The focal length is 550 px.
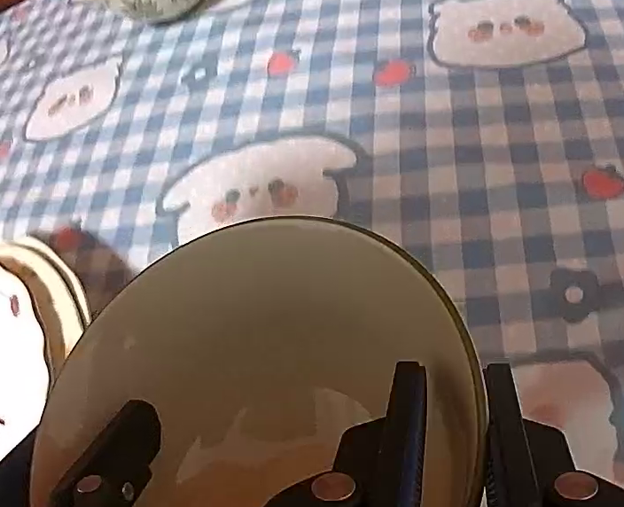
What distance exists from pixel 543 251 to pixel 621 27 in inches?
7.09

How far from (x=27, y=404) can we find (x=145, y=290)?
0.164 meters

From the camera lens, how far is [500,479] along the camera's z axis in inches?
3.05

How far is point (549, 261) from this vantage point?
0.239 meters

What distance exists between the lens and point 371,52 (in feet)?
1.102

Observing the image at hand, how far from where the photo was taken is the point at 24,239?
30.0cm

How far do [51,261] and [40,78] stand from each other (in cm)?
26.3

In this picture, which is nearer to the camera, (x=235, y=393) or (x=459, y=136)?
(x=235, y=393)

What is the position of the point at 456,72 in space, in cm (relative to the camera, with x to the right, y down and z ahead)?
(8.4, -11.0, 30.9)

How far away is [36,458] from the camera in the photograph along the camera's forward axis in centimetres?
13.0

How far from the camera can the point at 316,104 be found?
1.073 ft

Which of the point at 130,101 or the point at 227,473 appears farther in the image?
the point at 130,101

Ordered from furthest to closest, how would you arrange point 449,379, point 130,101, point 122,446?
point 130,101, point 122,446, point 449,379

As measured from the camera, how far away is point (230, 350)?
160 millimetres

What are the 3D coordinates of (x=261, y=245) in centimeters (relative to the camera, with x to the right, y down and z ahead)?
(-1.4, -0.2, 14.9)

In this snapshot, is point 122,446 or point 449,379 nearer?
point 449,379

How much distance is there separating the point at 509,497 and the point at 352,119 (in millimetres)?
268

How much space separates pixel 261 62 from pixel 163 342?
0.257 metres

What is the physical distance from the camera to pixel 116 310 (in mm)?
153

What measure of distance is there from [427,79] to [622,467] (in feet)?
0.787

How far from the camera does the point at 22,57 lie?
489 mm

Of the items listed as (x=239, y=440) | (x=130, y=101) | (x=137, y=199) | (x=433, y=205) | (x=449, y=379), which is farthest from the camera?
(x=130, y=101)

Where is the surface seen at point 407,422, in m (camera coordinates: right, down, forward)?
(0.016, 0.029, 0.091)
